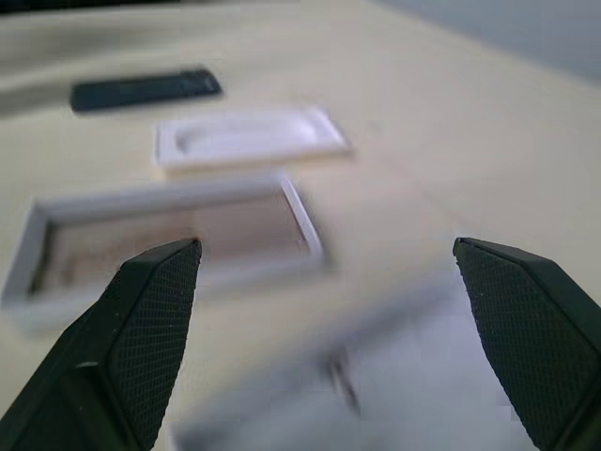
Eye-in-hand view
> What's the range from the camera to the point at (53, 244)?
1: 5 cm 2: 52 cm 3: 24 cm 4: 11 cm
3
> Could you check which is nearer to the camera, the point at (529, 375) or the point at (95, 274)?
1: the point at (95, 274) 2: the point at (529, 375)
2
> Need to know the nearer one: the point at (169, 137) or the point at (56, 295).
1: the point at (56, 295) 2: the point at (169, 137)
1
> Please tell me the depth of the point at (301, 386) as seen from the camera.
1: 18 cm 2: 29 cm
1
> Please tell me the depth of the point at (480, 325) as seen from the camera.
1: 5 cm 2: 3 cm 3: 16 cm 4: 9 cm
4
> How far is the point at (53, 244) located from the point at (56, 295)?
1: 5 cm 2: 9 cm
1
> Give the 3D distance separating the point at (480, 325) and the point at (169, 137).
1: 33 cm 2: 19 cm 3: 11 cm
1
> In three-dimensional space, how far apart are the point at (95, 274) and the point at (301, 386)?
1: 14 cm 2: 7 cm 3: 3 cm 4: 29 cm
1
